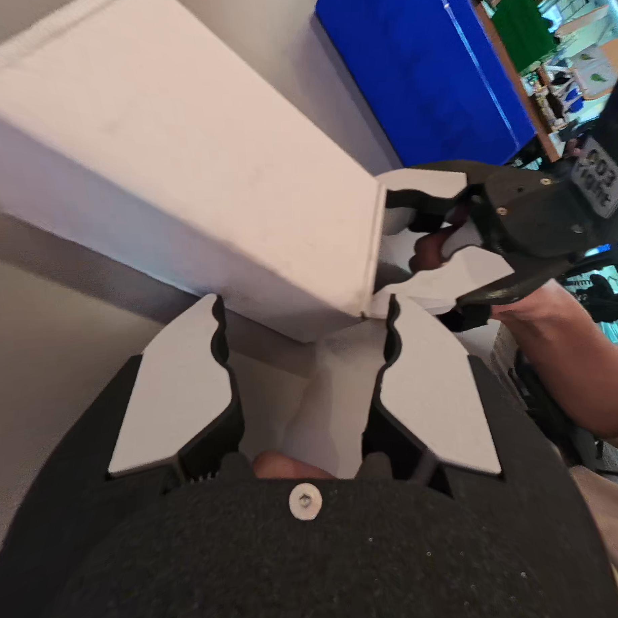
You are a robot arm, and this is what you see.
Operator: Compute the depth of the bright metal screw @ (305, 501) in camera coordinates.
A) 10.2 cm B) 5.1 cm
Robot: B)
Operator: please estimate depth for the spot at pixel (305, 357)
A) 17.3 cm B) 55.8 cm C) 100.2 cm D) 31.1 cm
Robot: A)
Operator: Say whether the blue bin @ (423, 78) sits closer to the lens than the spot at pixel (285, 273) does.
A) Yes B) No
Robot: B)
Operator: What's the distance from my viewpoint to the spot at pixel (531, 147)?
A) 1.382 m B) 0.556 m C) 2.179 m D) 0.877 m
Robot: A)
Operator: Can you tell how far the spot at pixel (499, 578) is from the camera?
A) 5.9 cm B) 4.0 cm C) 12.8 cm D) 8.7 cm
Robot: B)
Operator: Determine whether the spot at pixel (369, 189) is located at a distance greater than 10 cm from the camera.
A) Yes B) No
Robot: A)
